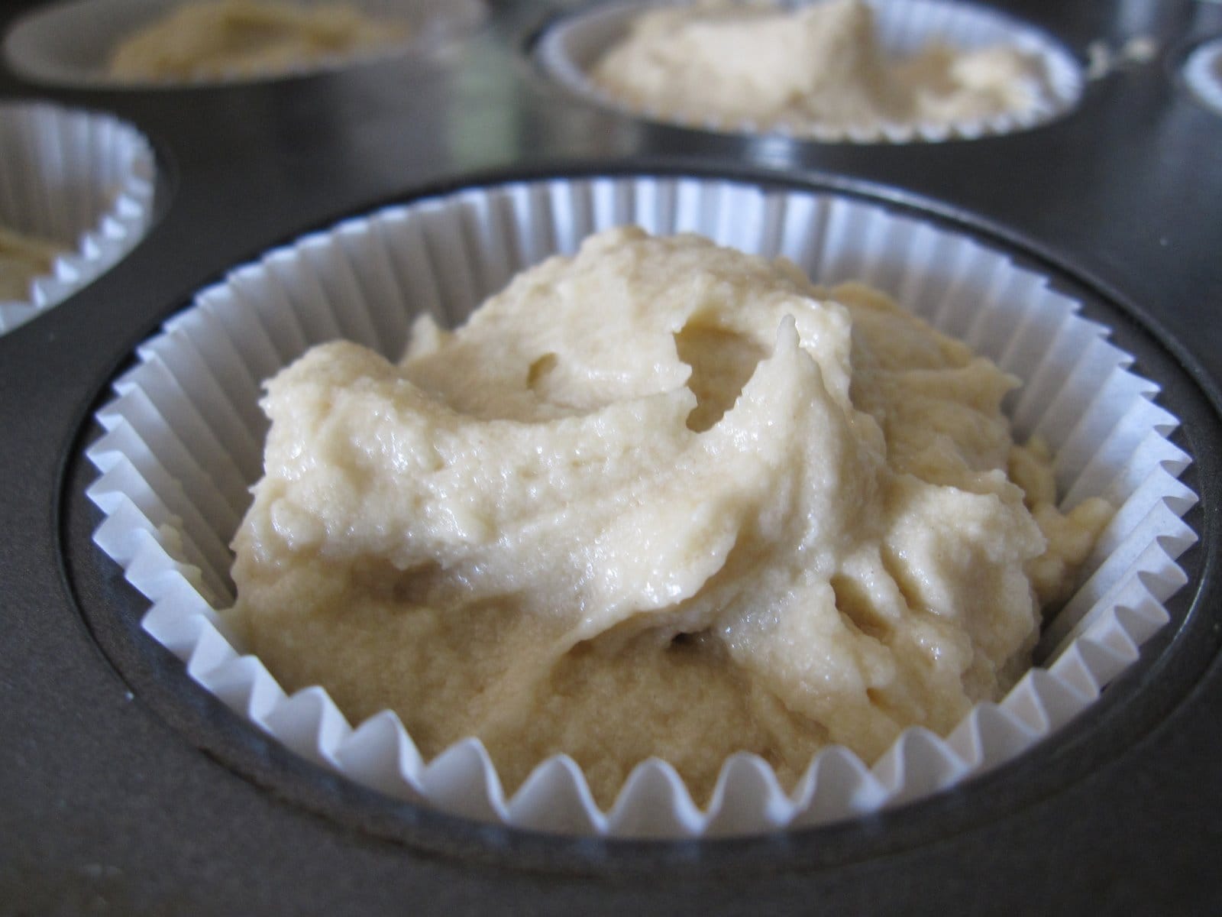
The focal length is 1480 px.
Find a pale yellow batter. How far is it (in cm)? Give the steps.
Location: (653, 523)
Opposite edges: (244, 523), (1105, 516)
Span in pixels = sqrt((1105 - 244)**2 + (523 - 516)**2) = 861 px
Actual span ~ 5.0 cm
Distance = focal length * actual span / span in pixels = 1480 * 5.0 / 861 = 8.6 cm
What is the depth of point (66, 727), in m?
0.077
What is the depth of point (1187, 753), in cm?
7.4
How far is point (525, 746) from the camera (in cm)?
8.1
